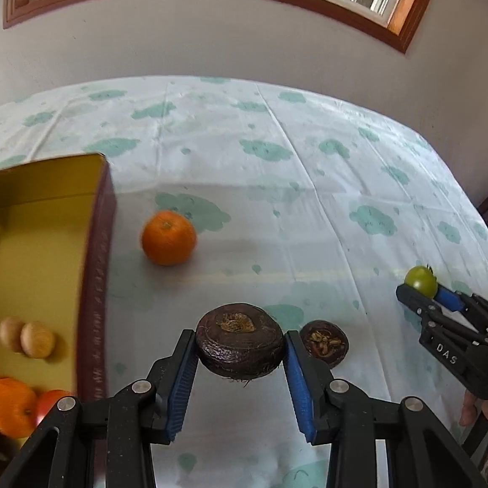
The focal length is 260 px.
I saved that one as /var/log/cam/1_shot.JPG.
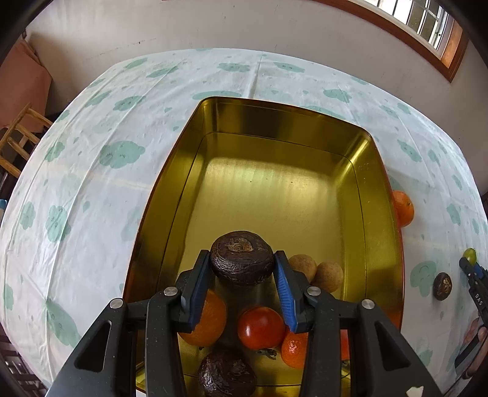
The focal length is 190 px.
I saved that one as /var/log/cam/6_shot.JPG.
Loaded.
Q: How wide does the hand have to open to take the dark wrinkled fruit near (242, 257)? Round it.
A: About 4 cm
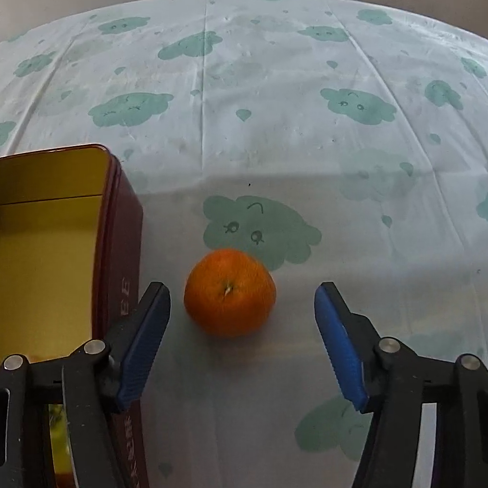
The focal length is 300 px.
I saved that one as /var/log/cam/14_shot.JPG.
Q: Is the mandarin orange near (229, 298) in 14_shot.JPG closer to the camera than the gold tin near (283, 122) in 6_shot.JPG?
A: Yes
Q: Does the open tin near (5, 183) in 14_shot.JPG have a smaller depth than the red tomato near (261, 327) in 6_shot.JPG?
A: No
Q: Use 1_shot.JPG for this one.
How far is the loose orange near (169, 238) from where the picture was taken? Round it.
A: About 17 cm
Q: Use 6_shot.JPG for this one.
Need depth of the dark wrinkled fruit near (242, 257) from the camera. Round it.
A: About 11 cm
